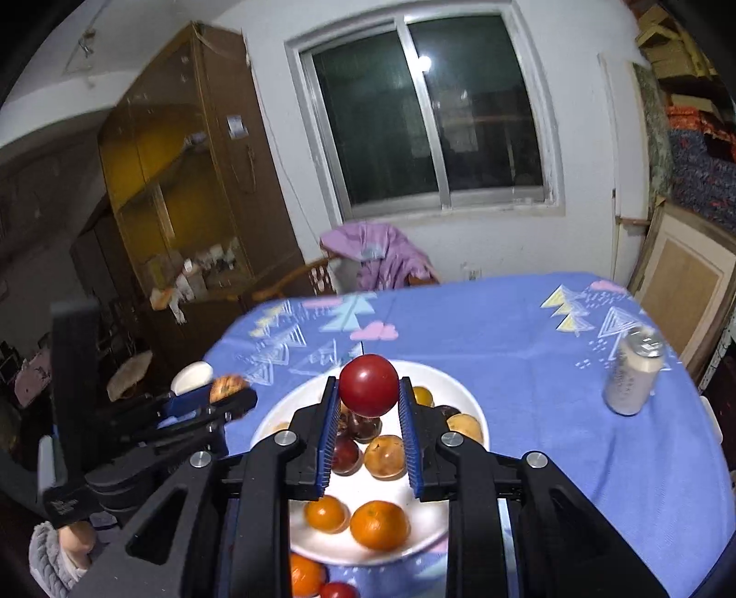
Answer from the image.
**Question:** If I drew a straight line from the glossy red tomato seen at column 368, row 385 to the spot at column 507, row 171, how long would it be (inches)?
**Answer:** 55.5 in

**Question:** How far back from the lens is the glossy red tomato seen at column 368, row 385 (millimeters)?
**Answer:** 113 mm

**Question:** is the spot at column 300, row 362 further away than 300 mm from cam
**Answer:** yes

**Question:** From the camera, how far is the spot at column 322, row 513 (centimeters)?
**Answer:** 19.6 cm

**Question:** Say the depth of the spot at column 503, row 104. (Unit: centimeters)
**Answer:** 94.9 cm

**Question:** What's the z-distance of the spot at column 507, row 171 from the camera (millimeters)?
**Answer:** 1128 mm

